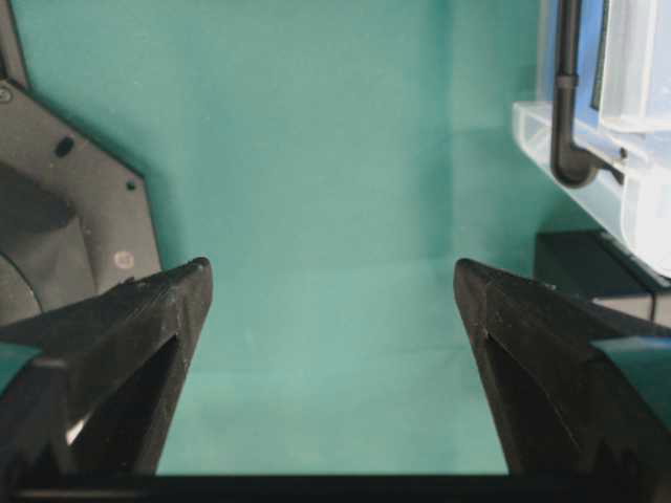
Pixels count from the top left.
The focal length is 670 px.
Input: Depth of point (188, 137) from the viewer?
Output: 37.8 cm
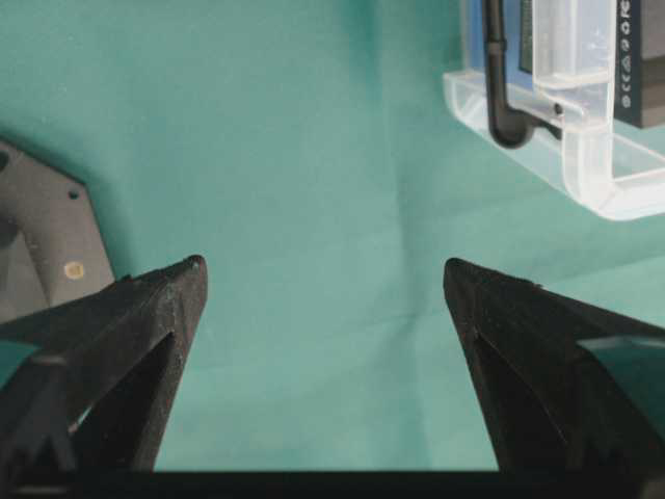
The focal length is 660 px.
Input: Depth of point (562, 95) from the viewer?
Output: 24.6 cm
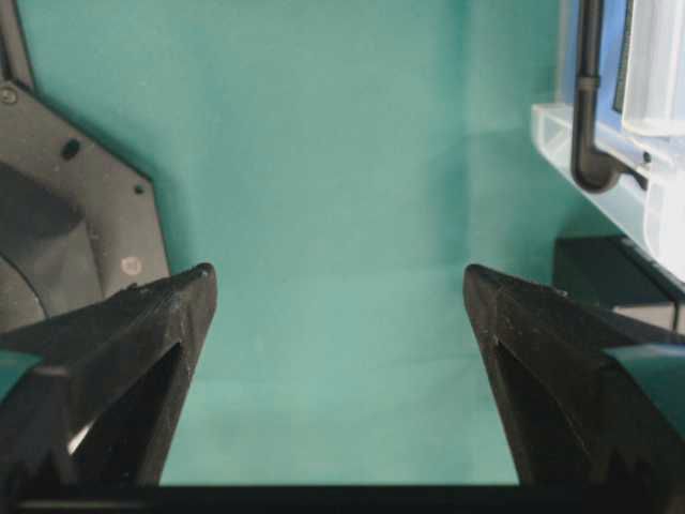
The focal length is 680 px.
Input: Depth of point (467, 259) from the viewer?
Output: 41.0 cm
